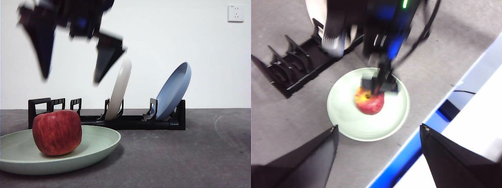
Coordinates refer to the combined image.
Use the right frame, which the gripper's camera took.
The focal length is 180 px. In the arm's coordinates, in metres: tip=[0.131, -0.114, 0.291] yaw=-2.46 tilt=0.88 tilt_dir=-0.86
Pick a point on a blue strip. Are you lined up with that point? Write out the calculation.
Blue strip: at (408, 150)
Going straight down, the gripper lands at: (385, 173)
Gap right in the picture ≈ 0.055 m
Gap up in the picture ≈ 0.048 m
Picture right, in the arm's axes = (cos(yaw), sin(yaw)) = (cos(-2.46), sin(-2.46)) = (-0.777, -0.630)
Picture up, in the arm's axes = (-sin(yaw), cos(yaw)) = (0.630, -0.777)
Move = gap right × picture right + gap up × picture up = 0.055 × (-0.777, -0.630) + 0.048 × (0.630, -0.777) = (-0.012, -0.072) m
Goal = tip + move = (0.131, -0.114) + (-0.012, -0.072) = (0.119, -0.186) m
Distance to move = √((-0.012)² + (-0.072)²) = 0.073 m
Lined up (within 0.02 m)? 0.073 ≥ 0.02, so no
